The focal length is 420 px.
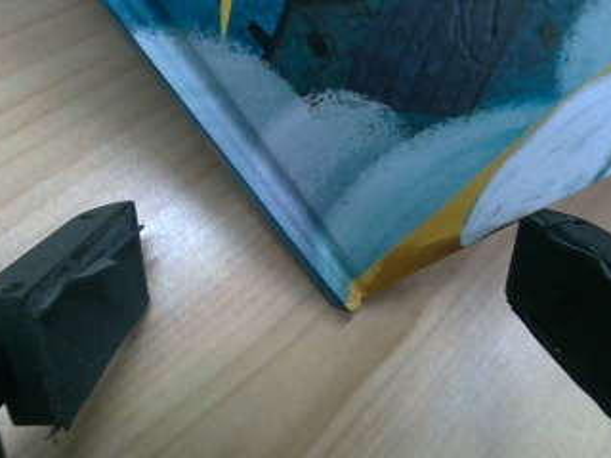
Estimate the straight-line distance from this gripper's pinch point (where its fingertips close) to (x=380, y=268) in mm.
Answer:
20

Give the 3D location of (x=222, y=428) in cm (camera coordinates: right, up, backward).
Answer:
(-1.9, -4.5, -9.3)

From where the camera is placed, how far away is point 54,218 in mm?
99

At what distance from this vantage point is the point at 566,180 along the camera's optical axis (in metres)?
0.084

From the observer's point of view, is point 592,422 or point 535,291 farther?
point 592,422

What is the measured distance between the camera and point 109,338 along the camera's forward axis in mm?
75

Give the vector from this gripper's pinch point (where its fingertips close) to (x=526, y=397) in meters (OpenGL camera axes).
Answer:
(0.051, -0.044, 0.000)

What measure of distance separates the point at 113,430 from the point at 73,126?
2.98 inches

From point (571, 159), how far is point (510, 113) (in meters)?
0.015

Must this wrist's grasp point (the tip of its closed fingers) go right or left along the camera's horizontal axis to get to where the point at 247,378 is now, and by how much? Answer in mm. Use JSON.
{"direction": "left", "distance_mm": 22}

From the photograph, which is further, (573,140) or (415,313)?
(415,313)

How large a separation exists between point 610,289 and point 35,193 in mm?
122

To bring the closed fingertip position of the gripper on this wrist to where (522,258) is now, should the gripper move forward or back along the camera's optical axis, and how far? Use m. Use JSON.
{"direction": "back", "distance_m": 0.024}

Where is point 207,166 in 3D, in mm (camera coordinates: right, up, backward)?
(-27, 17, -113)

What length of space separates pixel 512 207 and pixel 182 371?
80 millimetres

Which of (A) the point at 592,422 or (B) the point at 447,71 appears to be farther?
(A) the point at 592,422

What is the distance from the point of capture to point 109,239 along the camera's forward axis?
0.077 metres

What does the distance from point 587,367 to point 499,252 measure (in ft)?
0.180

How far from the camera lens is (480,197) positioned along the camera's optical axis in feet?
0.288

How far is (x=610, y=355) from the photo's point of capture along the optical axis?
0.069 meters

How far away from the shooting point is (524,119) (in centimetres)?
8.1

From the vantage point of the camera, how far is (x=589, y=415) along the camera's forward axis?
0.115 metres

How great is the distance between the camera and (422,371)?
108 mm

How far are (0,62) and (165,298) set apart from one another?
0.257ft

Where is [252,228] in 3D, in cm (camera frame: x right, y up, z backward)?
(-1.4, 0.0, -11.0)
